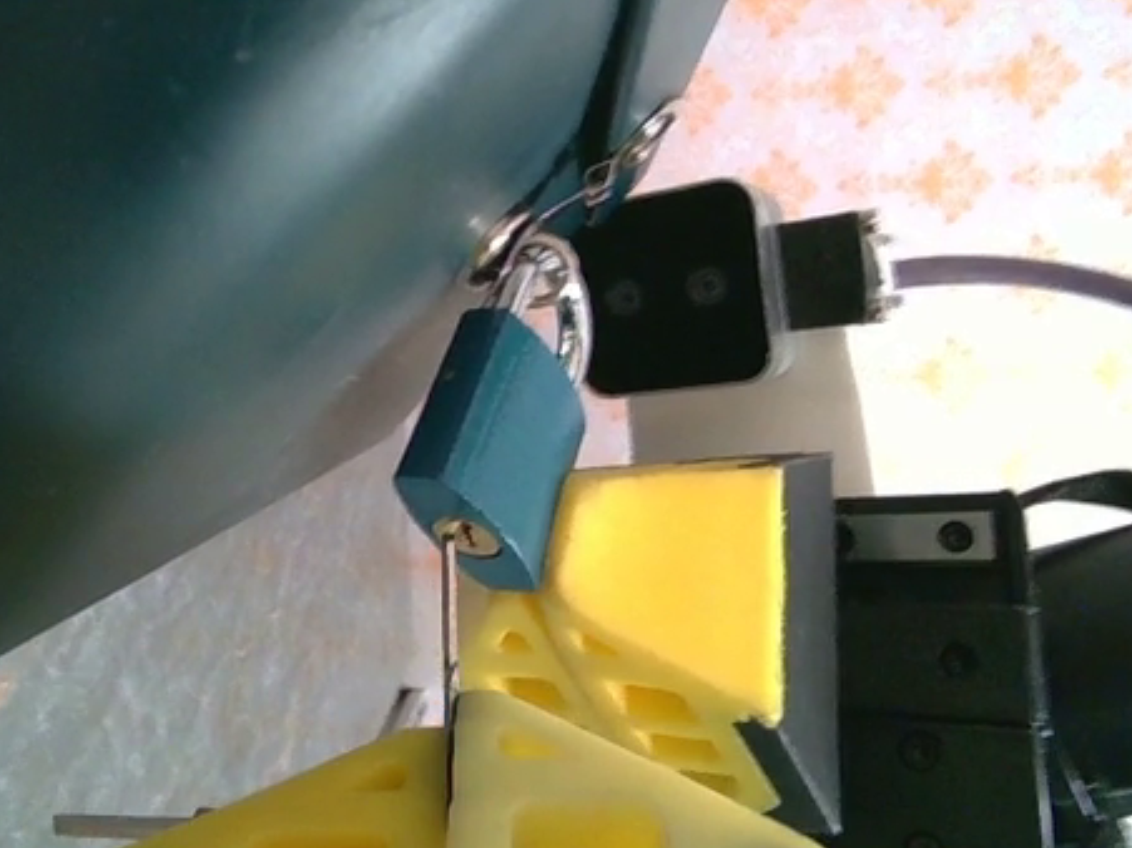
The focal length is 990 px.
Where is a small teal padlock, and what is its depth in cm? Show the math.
Position in the image: (495, 440)
Endpoints: (459, 557), (552, 237)
Span in pixels = sqrt((552 - 459)^2 + (557 - 237)^2) = 333 px
Real span ≈ 4.0 cm
Depth = focal length * real span / span in pixels = 990 * 4.0 / 333 = 11.9 cm
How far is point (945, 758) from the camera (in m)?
0.16
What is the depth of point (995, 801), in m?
0.15
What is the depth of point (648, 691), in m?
0.13
